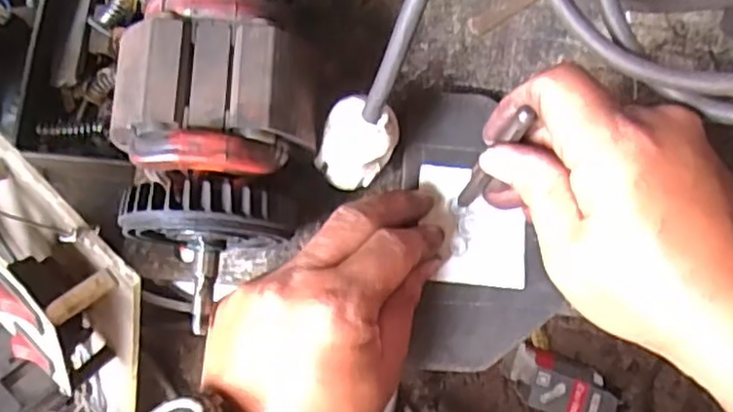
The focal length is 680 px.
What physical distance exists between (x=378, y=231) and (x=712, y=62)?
222 millimetres

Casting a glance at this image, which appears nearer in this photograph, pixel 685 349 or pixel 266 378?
pixel 685 349

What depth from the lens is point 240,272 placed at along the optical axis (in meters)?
0.354

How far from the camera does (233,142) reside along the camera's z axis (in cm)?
28.2

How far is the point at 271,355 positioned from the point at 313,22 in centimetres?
19.1

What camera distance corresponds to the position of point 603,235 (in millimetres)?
246

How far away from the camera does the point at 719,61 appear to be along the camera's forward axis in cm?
38.3

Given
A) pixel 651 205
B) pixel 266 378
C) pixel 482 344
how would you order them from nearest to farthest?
pixel 651 205 < pixel 266 378 < pixel 482 344

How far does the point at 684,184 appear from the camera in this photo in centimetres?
23.8

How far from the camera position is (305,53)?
38.1cm

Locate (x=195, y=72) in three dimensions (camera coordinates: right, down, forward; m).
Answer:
(-0.074, -0.058, 0.292)

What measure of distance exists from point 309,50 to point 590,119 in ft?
0.596

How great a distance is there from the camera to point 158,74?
0.942 ft

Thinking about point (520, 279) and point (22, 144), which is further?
point (22, 144)

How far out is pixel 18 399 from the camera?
49.2 centimetres

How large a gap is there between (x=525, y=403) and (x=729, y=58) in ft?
1.212

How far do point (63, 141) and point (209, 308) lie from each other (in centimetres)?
16.7

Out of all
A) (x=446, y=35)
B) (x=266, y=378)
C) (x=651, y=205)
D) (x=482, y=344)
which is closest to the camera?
(x=651, y=205)

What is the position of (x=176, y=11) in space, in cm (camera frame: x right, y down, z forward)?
(-8.2, -8.5, 29.4)

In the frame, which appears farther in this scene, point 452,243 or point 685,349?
point 452,243

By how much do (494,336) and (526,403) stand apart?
0.328m

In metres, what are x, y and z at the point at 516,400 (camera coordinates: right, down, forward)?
(0.139, 0.181, 0.634)

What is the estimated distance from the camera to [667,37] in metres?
0.384
